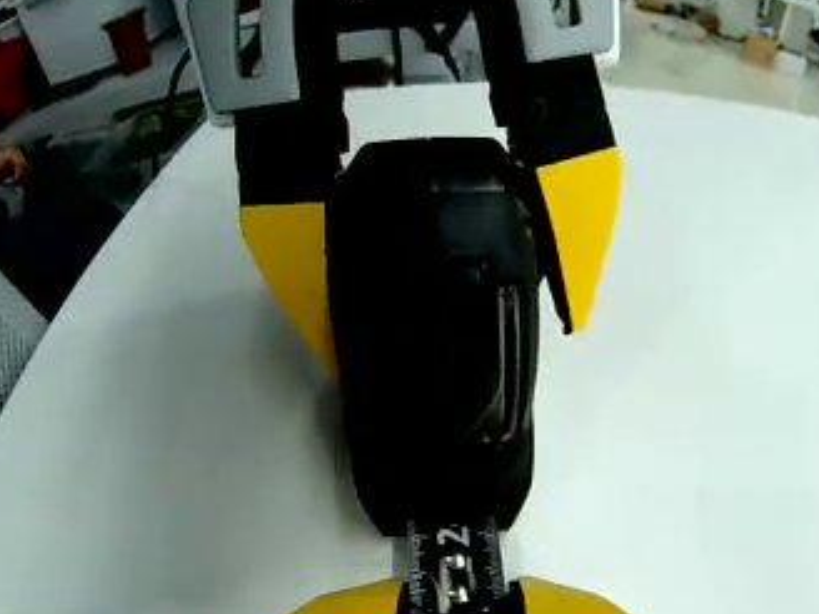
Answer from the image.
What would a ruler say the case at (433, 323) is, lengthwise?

91 mm.

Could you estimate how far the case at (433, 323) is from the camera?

102 mm.

